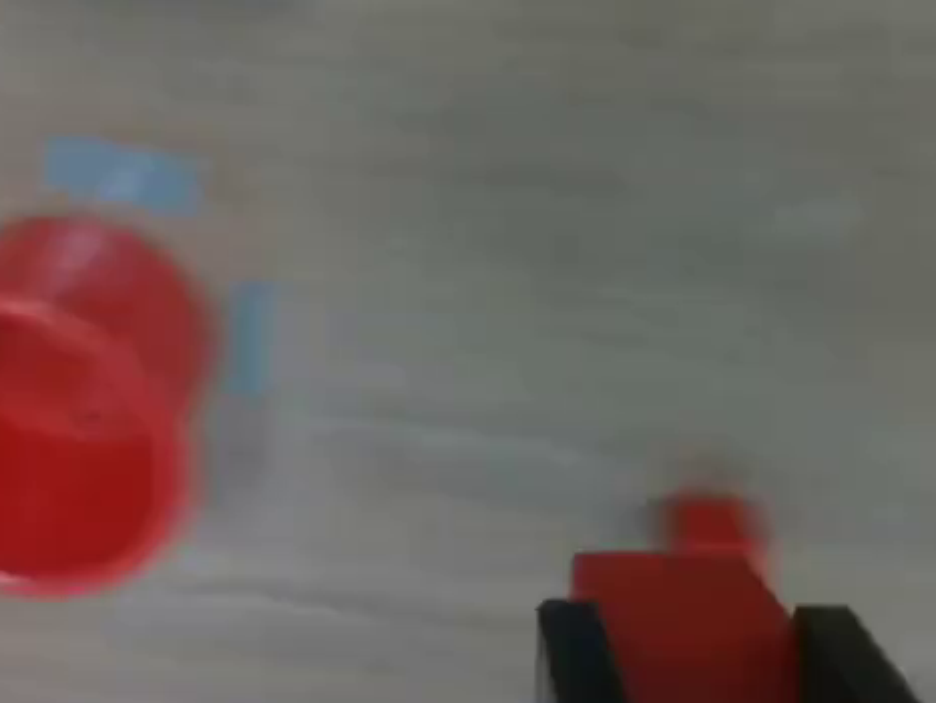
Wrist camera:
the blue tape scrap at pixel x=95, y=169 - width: 2 cm.
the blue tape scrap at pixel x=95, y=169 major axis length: 5 cm.
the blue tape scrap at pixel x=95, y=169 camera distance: 37 cm.
